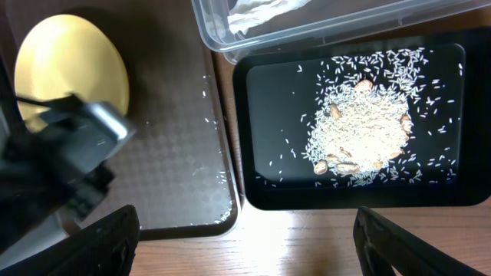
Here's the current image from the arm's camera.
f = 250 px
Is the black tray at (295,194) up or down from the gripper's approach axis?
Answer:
To aim directly at the black tray at (295,194), the end effector must shift, in its own frame, down.
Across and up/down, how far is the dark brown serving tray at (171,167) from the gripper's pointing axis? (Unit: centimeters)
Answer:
To line the gripper up with the dark brown serving tray at (171,167) in its own frame, it should move 10.5 cm to the left and 11.8 cm down.
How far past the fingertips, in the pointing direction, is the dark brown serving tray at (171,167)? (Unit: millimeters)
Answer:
Approx. 235 mm.
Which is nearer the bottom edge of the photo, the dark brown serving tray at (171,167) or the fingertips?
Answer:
The fingertips are nearer the bottom of the photo than the dark brown serving tray at (171,167).
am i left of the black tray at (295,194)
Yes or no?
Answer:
yes
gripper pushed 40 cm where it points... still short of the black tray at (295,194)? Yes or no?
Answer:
no
